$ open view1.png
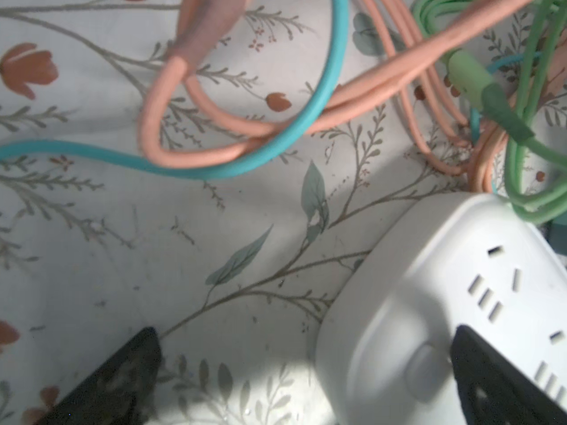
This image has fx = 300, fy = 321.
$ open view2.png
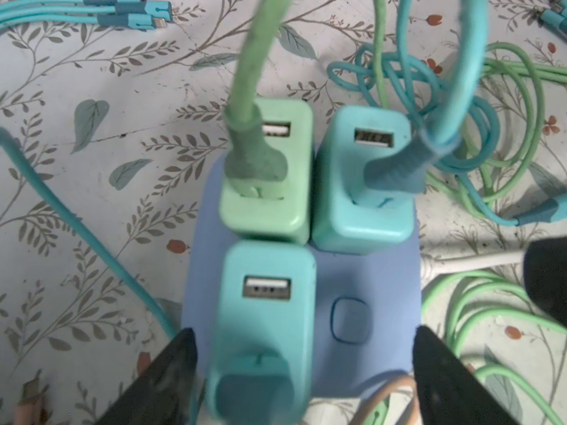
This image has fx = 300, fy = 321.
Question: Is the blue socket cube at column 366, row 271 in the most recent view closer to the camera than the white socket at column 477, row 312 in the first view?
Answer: No.

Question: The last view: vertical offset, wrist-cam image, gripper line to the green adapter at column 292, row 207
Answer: Up by 0.041 m.

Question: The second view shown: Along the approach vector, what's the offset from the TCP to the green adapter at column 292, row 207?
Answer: 0.011 m.

